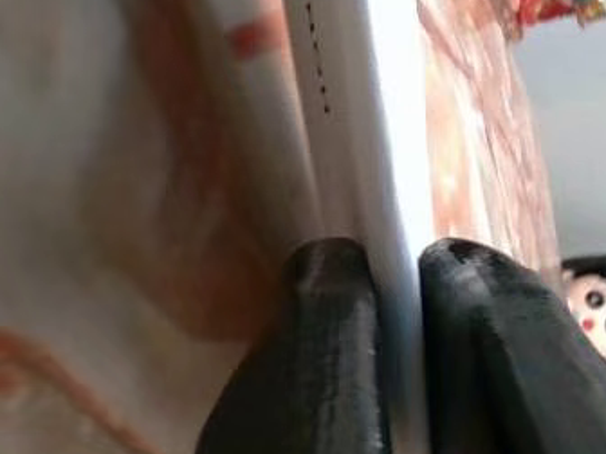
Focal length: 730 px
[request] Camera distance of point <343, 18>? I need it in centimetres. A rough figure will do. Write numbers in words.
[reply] nine centimetres
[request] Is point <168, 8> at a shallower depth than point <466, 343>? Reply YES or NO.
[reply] NO
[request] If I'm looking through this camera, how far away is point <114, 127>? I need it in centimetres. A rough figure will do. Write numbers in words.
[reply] eleven centimetres
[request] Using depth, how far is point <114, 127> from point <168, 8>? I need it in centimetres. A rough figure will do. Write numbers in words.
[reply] three centimetres
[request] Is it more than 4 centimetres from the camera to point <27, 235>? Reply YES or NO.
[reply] YES
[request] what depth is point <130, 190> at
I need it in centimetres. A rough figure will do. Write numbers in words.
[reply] eleven centimetres
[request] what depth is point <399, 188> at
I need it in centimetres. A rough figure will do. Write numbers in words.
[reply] nine centimetres
